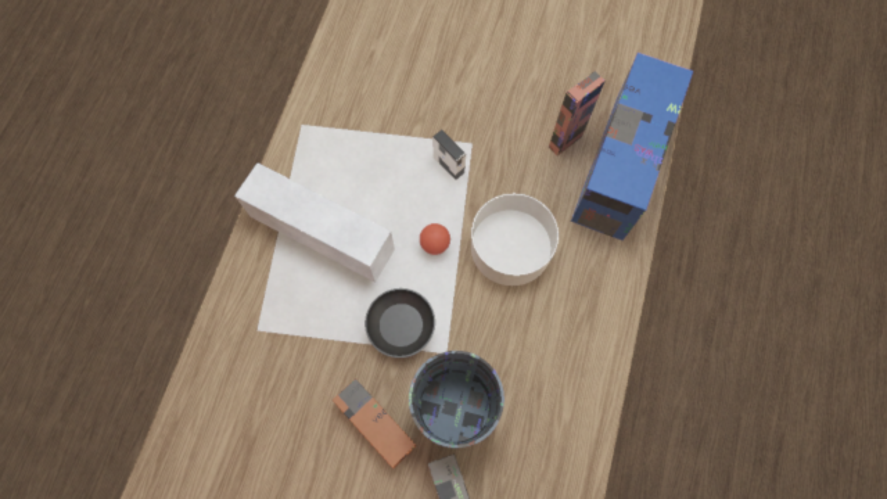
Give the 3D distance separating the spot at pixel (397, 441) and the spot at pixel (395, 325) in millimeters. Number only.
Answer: 149
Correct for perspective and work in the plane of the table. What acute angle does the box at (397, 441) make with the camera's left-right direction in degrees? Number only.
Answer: 46
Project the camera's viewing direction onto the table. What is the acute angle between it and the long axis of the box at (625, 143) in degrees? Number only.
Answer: 22
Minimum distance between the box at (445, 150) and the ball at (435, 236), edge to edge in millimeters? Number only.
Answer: 78
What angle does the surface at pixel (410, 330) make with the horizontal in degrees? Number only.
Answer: 0
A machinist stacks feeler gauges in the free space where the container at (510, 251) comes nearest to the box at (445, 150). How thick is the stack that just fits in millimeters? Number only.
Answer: 68
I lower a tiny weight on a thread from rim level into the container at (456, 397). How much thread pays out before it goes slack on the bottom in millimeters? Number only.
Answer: 101
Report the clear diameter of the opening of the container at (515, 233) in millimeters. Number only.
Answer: 110
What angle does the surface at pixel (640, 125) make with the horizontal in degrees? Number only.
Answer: 0
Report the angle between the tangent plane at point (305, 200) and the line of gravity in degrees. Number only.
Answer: 90
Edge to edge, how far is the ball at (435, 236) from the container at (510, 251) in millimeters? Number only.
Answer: 27
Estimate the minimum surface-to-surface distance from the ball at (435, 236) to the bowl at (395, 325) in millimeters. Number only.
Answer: 55
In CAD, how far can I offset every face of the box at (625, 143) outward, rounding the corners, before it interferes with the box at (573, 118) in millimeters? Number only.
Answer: 26
